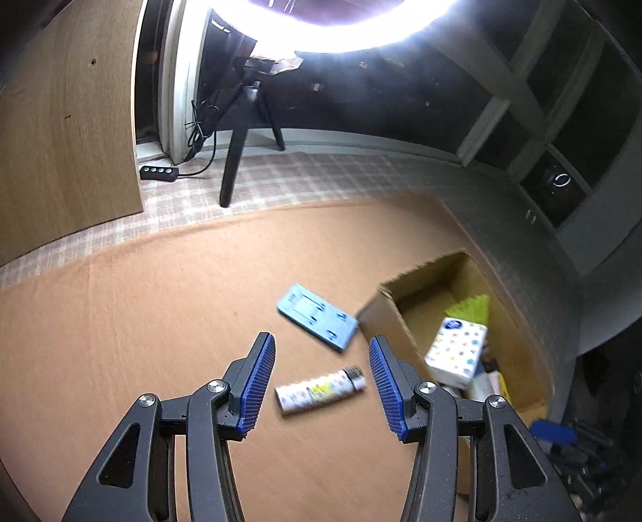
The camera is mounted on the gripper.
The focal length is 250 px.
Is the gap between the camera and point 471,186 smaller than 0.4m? no
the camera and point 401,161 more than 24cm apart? yes
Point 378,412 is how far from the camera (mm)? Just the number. 200
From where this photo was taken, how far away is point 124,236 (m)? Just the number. 0.216
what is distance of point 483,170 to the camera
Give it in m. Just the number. 0.826
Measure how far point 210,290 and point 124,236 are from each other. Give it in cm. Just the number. 13.6
